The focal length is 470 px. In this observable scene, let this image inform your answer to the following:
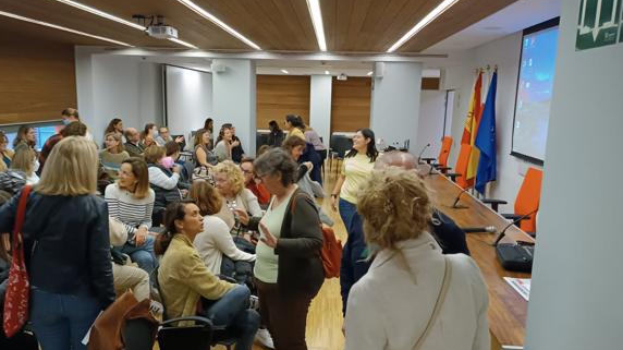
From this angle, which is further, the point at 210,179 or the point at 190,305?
the point at 210,179

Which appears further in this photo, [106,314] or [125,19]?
[125,19]

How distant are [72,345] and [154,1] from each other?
3.25 m

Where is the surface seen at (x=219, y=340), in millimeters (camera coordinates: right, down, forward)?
(-547, 983, 2748)

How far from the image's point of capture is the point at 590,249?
4.43ft

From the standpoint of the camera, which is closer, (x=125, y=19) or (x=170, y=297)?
(x=170, y=297)

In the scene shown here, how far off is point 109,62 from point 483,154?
24.8 ft

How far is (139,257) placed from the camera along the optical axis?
3.77 m

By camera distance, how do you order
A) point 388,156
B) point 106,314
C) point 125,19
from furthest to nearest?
point 125,19 > point 388,156 > point 106,314

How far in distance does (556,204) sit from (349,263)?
98cm

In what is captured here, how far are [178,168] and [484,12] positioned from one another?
12.5 ft

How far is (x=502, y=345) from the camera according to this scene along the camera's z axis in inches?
74.2

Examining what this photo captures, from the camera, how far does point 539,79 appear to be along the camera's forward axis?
550 cm

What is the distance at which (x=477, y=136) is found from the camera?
716 cm

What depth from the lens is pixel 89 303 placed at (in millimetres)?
2240

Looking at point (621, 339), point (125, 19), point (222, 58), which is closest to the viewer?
point (621, 339)

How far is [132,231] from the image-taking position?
3708mm

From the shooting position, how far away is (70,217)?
83.4 inches

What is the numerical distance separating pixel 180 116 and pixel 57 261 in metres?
12.1

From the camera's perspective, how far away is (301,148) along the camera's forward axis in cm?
516

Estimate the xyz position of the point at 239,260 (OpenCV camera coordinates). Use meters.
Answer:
(-0.53, 0.62, 3.42)

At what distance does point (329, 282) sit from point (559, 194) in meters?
3.59

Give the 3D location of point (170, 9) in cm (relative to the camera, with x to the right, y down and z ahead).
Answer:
(-144, -169, 476)
